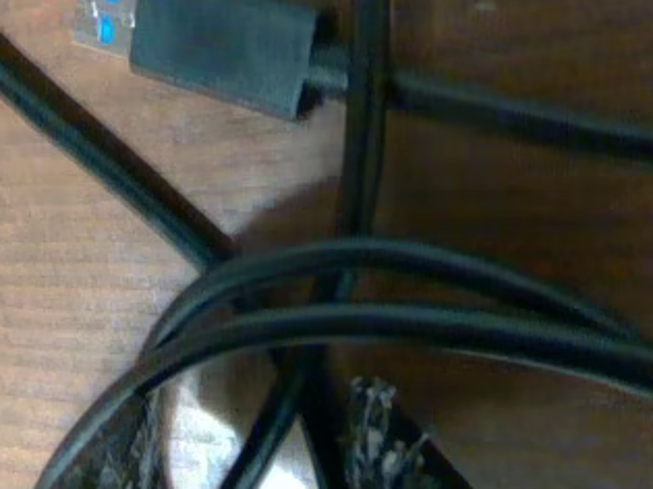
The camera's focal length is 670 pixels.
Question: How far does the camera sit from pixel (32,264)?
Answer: about 11.3 centimetres

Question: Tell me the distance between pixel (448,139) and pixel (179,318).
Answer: about 4.7 centimetres

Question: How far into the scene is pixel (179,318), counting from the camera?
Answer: about 10.1 centimetres

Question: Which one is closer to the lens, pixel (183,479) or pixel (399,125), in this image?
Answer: pixel (399,125)

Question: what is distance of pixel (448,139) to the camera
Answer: about 8.9 centimetres

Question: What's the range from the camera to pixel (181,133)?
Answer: about 10.0 centimetres

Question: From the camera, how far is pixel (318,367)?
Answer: about 9.8 centimetres

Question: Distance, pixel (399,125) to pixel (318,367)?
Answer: about 3.6 centimetres

